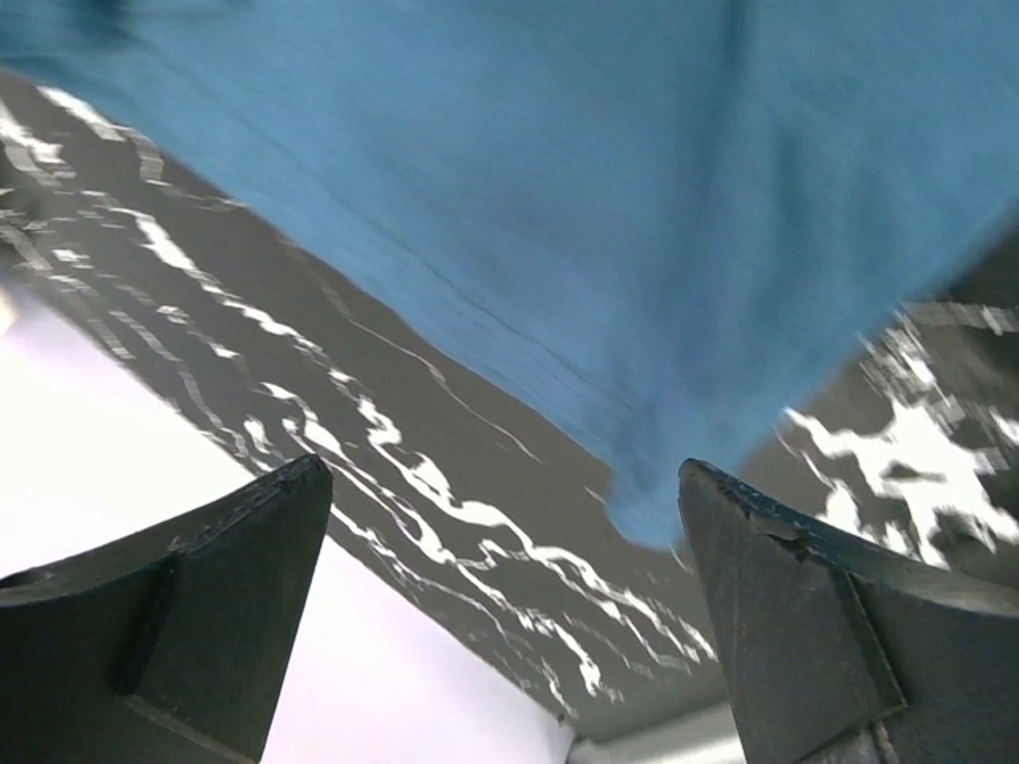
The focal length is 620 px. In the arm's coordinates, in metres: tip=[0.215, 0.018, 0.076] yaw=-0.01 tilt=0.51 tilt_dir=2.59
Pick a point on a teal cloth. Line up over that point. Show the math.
Teal cloth: at (648, 210)
Where the gripper would land: (597, 341)
Error right in the picture ≈ 0.012 m
Error up in the picture ≈ 0.045 m
Picture right, in the arm's axes = (cos(yaw), sin(yaw)) = (cos(-0.01), sin(-0.01)) = (1.000, -0.010)
Picture up, in the arm's axes = (-sin(yaw), cos(yaw)) = (0.010, 1.000)
Move = error right × picture right + error up × picture up = 0.012 × (1.000, -0.010) + 0.045 × (0.010, 1.000) = (0.012, 0.045) m
Goal = tip + move = (0.215, 0.018) + (0.012, 0.045) = (0.227, 0.063) m
Distance to move = √(0.012² + 0.045²) = 0.047 m
Already lined up (within 0.02 m)? 0.047 ≥ 0.02, so no
